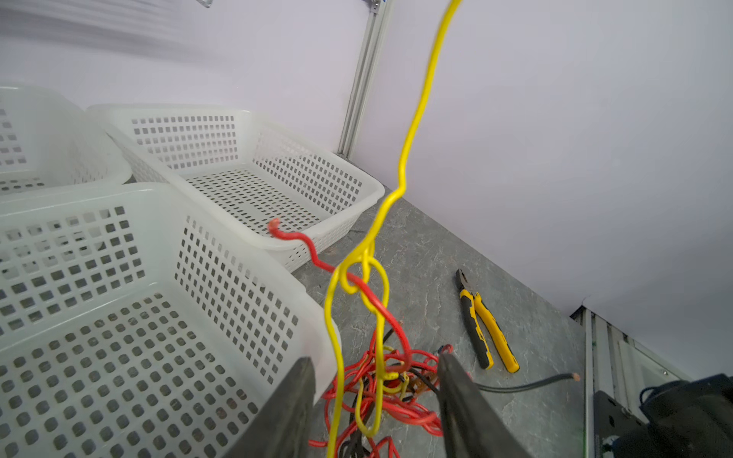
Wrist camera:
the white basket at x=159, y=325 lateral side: Left
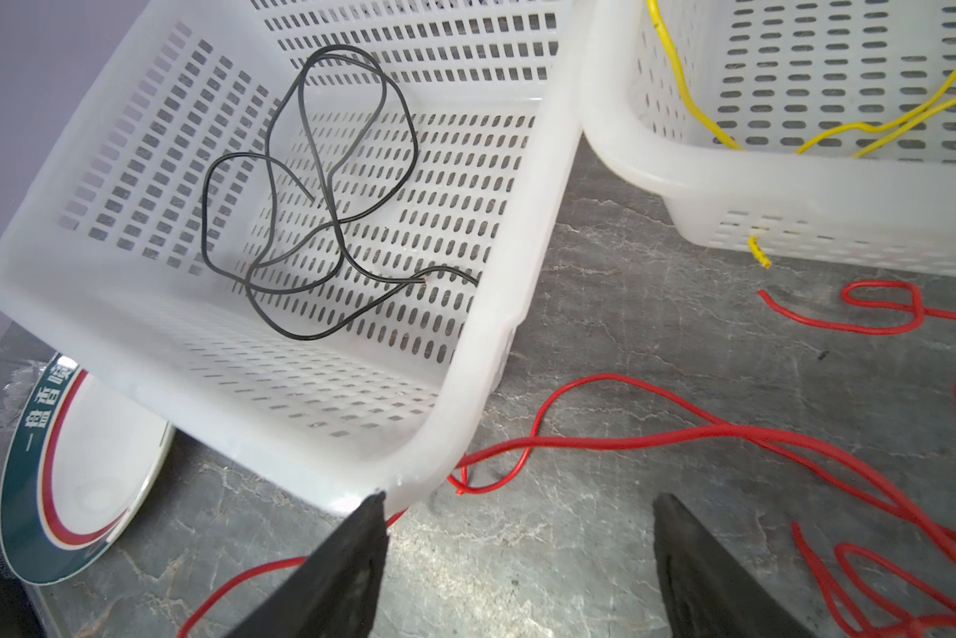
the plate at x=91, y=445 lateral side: Left
